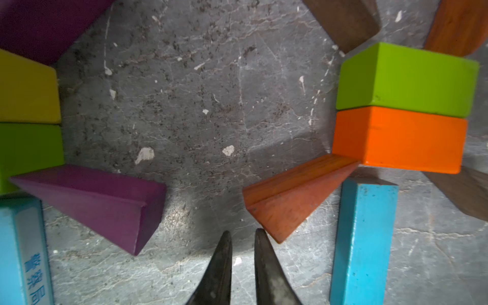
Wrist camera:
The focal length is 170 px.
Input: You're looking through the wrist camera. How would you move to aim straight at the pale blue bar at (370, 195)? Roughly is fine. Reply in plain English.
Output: Needs 8 centimeters right and 1 centimeter up to point at the pale blue bar at (370, 195).
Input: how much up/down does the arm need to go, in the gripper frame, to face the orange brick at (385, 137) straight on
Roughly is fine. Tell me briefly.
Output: Should be 5 centimeters up.
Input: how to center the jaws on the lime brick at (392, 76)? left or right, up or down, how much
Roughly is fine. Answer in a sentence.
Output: The offset is 8 centimeters right and 8 centimeters up.
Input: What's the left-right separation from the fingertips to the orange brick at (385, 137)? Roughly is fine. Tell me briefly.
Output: Looks like 7 centimeters right.
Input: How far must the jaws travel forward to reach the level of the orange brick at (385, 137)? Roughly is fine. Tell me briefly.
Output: Around 2 centimeters to go.
